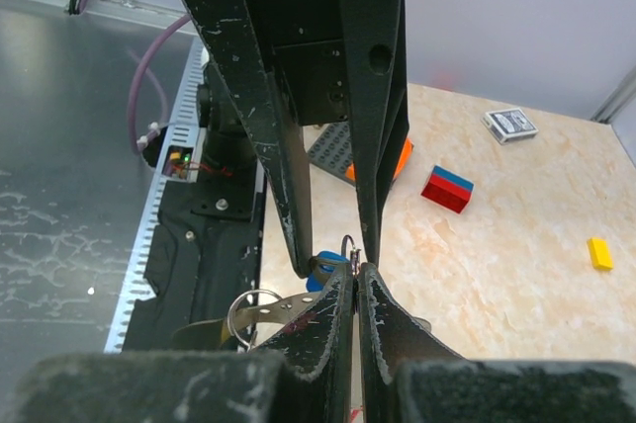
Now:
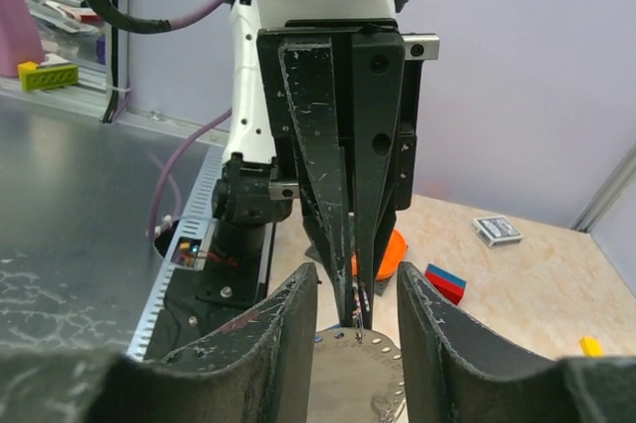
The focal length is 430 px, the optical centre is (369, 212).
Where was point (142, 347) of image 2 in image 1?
[141, 264]
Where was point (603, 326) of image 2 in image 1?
[613, 225]
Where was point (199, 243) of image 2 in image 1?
[190, 152]
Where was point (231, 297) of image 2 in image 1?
[228, 210]
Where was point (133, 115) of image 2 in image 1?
[102, 2]
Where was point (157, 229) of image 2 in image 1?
[144, 139]
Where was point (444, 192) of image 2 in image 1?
[455, 81]
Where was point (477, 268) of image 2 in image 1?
[486, 167]
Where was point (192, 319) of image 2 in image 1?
[189, 234]
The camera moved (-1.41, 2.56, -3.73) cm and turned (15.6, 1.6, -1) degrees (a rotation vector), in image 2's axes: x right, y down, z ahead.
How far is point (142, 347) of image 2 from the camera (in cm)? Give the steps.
In image 1: (141, 264)
Lens distortion: small
Without the rotation = (141, 264) rotated by (-15.6, -1.6, 1) degrees = (106, 387)
Parallax in y = 387 − 347 = 40 px
Pixels from centre = 387 − 212 = 175 px
Depth = (focal length × move down − pixels from centre × move ahead) / parallax = (430 × 2.56 − 175 × (-3.73)) / 40 = (1100.8 − (-652.75)) / 40 = 1753.55 / 40 = 43.8 cm
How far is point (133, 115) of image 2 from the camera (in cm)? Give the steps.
In image 1: (102, 2)
Lens distortion: small
Without the rotation = (102, 2) rotated by (-15.6, -1.6, 1) degrees = (112, 126)
Parallax in x = 112 − 133 = -21 px
Pixels from centre = 112 − 369 = -257 px
Depth = (focal length × move right − pixels from centre × move ahead) / parallax = (430 × (-1.41) − (-257) × (-3.73)) / (-21) = (-606.3 − 958.61) / (-21) = -1564.91 / (-21) = 74.5 cm
